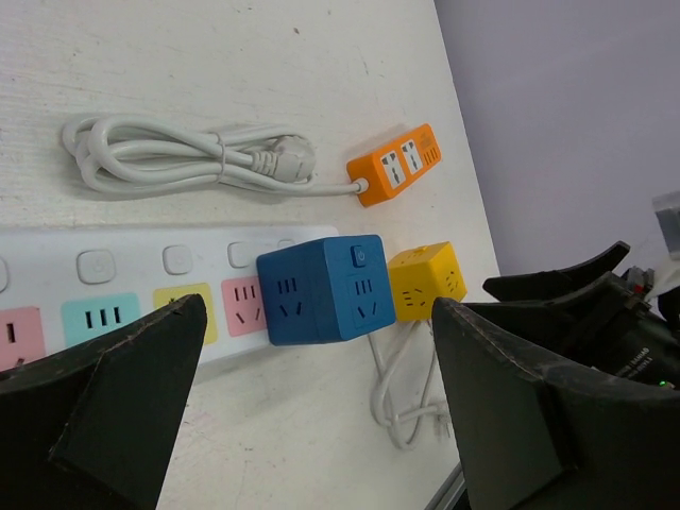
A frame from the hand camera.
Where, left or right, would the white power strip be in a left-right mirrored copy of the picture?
Right
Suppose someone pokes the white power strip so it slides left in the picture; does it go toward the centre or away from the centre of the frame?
Away from the centre
